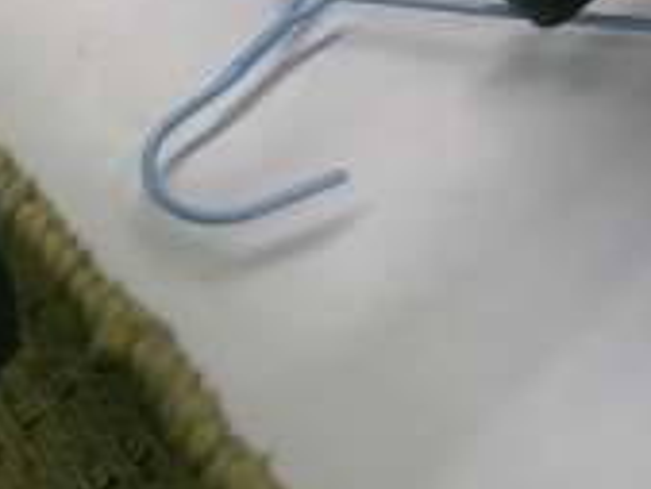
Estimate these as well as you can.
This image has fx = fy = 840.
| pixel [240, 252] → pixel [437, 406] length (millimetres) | 72 |
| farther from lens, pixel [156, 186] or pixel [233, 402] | pixel [156, 186] |
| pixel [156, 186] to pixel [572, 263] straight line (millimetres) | 125 |
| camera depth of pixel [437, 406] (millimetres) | 217 |
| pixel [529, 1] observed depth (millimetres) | 257 |
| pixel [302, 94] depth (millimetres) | 276 |
